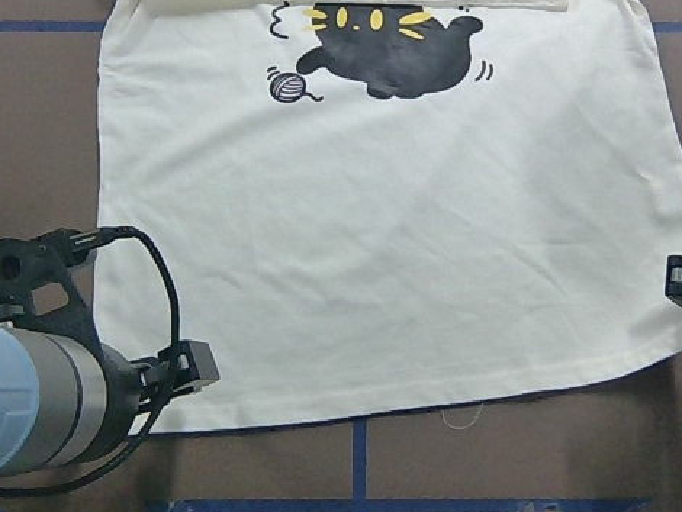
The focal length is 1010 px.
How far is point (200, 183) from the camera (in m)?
0.85
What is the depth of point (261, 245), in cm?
82.6
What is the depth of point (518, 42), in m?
0.89
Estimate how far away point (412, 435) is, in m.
0.78
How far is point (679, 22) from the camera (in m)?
0.90
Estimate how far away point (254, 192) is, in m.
0.84
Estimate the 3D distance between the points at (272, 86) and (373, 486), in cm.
33.9
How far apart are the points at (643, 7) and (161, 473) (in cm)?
55.8
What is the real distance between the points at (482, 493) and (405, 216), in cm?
22.2
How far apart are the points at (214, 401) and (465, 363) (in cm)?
19.6
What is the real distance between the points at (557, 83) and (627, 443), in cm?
30.2
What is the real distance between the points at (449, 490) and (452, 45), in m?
0.37
